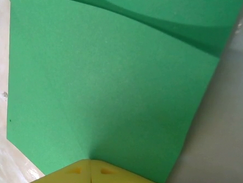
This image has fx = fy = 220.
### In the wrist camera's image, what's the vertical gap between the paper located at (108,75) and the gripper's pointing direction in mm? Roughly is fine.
44 up

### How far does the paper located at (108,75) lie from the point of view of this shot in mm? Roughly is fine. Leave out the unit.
75

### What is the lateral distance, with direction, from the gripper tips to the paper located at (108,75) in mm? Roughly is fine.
5 right

